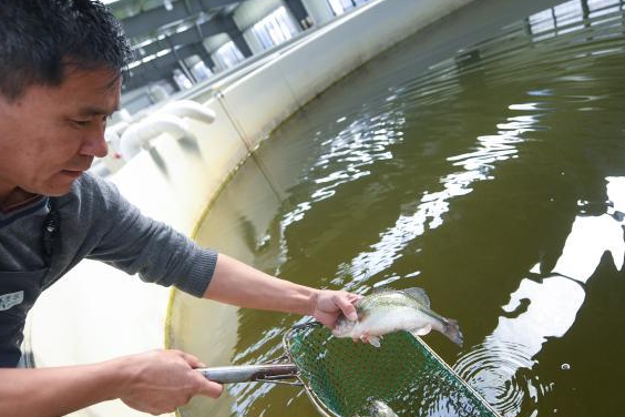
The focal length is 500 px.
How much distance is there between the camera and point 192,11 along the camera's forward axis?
19762 millimetres

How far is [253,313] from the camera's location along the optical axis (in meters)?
3.71

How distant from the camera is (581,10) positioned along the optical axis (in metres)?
6.32

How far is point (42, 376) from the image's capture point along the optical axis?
4.05ft

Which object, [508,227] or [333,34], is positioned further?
[333,34]

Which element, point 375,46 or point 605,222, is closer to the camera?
point 605,222

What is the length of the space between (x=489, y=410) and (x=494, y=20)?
8.29 m

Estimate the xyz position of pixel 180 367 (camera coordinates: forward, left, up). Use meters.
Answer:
(1.44, 0.35, -0.43)

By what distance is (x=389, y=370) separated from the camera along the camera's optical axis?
2319mm

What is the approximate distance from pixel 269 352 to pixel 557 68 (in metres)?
4.00

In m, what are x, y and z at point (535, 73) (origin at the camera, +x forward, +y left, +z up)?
(5.04, -2.37, 1.42)

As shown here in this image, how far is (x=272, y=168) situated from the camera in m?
6.67

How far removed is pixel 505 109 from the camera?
460 cm

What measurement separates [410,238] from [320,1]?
20.9 metres

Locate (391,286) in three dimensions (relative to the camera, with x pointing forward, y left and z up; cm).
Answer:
(306, -50, -48)

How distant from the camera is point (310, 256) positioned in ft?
12.8

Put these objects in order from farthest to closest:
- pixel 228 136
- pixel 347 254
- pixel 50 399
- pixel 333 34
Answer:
1. pixel 333 34
2. pixel 228 136
3. pixel 347 254
4. pixel 50 399

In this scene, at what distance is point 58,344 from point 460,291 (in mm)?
1920

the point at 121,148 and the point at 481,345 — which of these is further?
the point at 121,148

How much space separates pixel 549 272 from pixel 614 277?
1.08 feet

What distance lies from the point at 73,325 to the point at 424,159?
3.07 metres

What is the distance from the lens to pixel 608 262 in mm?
2339

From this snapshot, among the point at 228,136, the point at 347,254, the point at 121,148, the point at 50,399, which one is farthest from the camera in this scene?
the point at 228,136
